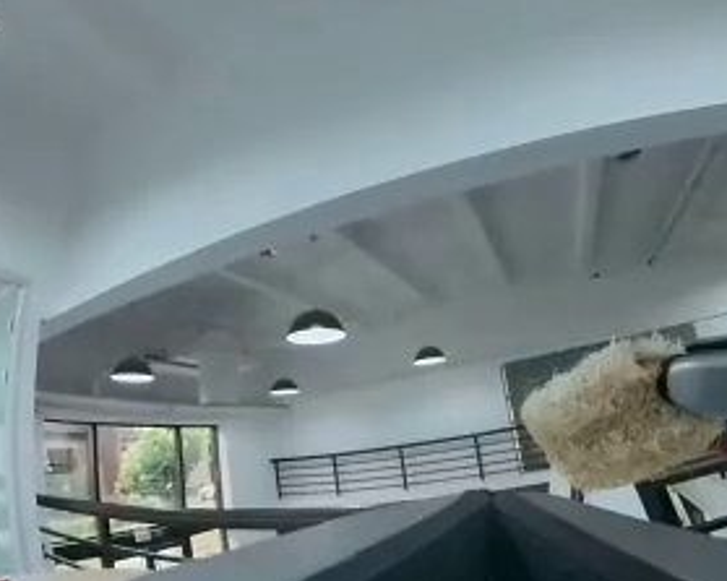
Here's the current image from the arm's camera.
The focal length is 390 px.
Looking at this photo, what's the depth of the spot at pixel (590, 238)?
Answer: 5.14 meters
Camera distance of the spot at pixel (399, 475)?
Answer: 6.94 meters
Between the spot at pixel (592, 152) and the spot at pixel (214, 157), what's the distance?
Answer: 1.85 meters
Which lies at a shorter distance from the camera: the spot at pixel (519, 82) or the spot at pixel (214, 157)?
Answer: the spot at pixel (519, 82)
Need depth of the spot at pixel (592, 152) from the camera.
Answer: 1.32 meters
